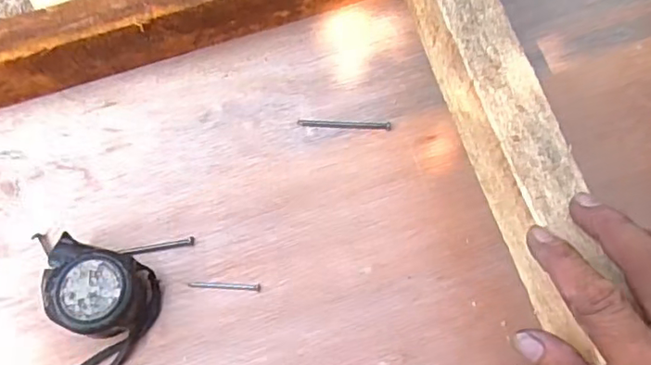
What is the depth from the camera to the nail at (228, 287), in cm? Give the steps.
Opposite edges: (187, 285), (261, 288)
Physical size across the view ≈ 5.4 cm
Size in the image = √((261 − 187)² + (288 − 285)²) = 74 px
Focal length ≈ 570 px
Distance from the camera = focal length × physical size / size in the image = 570 × 5.4 / 74 = 41.6 cm
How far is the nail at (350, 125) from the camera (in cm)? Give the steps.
Opposite edges: (297, 123), (391, 126)
Physical size across the view ≈ 7.6 cm
Size in the image = √((391 − 297)² + (126 − 123)²) = 94 px
Distance from the camera = focal length × physical size / size in the image = 570 × 7.6 / 94 = 46.1 cm
